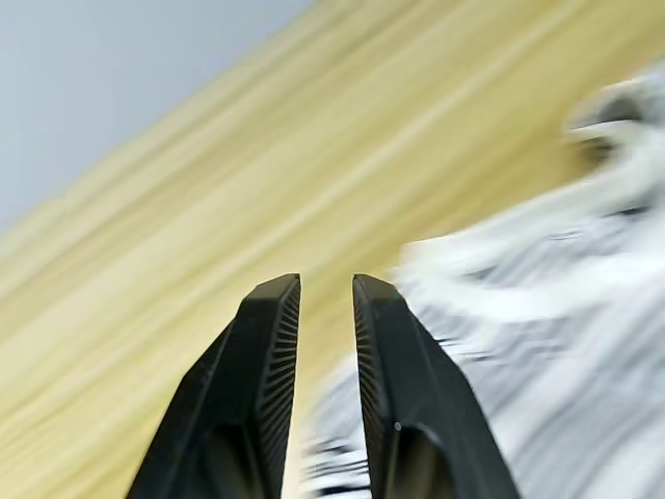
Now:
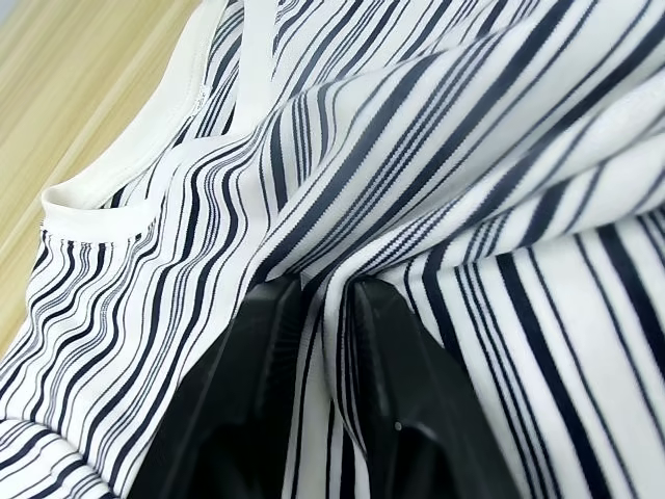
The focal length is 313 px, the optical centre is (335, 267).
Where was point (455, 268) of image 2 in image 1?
out of view
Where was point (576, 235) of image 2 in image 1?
out of view
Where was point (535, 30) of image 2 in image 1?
out of view
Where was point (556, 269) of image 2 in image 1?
out of view
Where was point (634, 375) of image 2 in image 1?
out of view
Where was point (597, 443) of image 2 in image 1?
out of view
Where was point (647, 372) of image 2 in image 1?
out of view
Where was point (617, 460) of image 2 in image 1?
out of view
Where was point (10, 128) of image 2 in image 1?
[251, 177]
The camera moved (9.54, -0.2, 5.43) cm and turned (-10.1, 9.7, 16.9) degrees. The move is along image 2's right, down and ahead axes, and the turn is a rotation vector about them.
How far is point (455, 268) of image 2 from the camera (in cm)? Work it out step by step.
In image 1: out of view, so can't triangulate
Estimated depth: about 7.7 cm
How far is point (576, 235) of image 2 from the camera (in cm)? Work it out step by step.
In image 1: out of view, so can't triangulate
Estimated depth: about 6.8 cm
